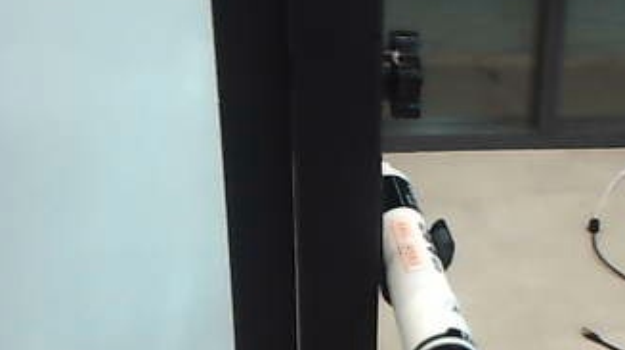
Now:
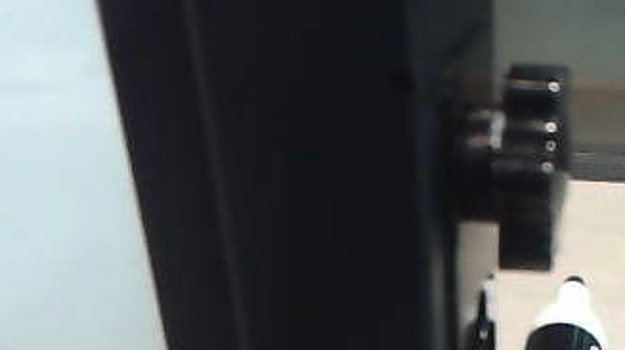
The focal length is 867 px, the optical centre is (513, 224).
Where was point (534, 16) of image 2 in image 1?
out of view
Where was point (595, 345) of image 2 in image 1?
[404, 187]
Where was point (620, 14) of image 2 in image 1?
out of view
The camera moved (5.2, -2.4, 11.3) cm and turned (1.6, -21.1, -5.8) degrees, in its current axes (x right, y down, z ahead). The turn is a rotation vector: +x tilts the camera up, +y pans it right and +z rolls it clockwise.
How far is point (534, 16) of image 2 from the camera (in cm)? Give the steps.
Same point in image 1: out of view, so can't triangulate
Estimated depth ~ 206.6 cm
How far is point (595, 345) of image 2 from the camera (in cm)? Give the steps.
Same point in image 1: (404, 187)
Lens distortion: small
With the camera's turn undone = (404, 187) rotated by (-1.6, 21.1, 5.8) degrees = (731, 216)
Parallax in x = 731 - 595 = 136 px
Pixels from centre = 731 - 513 = 218 px
Depth = (focal length * move right - pixels from centre * move ahead) / parallax = (867 * 5.2 - 218 * 11.3) / 136 = (4508.4 - 2463.4) / 136 = 2045 / 136 = 15.0 cm
